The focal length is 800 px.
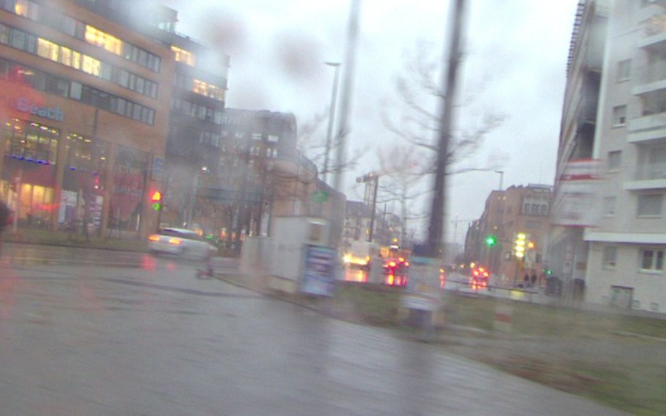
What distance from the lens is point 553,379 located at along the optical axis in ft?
31.4

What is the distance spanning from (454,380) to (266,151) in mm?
18963

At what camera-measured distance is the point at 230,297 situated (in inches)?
671

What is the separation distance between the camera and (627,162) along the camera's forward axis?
48219 millimetres

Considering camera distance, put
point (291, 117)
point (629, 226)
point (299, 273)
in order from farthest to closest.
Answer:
1. point (629, 226)
2. point (291, 117)
3. point (299, 273)

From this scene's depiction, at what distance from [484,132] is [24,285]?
969cm

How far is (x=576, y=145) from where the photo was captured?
56.8 m

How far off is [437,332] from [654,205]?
119 ft

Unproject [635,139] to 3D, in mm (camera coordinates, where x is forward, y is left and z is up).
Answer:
(46823, -17979, 3906)

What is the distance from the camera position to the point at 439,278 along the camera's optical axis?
46.1ft

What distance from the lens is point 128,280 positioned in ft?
61.5

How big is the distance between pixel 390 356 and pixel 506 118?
8.81 meters

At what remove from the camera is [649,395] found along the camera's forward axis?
9.29 meters

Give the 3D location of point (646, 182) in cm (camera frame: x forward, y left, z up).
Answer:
(4538, -1811, 137)

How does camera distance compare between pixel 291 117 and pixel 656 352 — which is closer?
pixel 656 352

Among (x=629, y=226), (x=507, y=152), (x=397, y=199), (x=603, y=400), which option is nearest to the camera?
(x=603, y=400)

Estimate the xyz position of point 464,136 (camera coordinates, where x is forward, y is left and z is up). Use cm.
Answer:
(1925, -321, 163)

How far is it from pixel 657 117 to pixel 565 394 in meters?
3.55

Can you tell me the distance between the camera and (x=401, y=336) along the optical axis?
1239 centimetres

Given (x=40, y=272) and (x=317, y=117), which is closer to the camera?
(x=40, y=272)

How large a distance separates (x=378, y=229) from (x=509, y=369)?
25.0 m

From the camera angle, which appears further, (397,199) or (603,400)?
(397,199)

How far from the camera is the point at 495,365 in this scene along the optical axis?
1028 cm
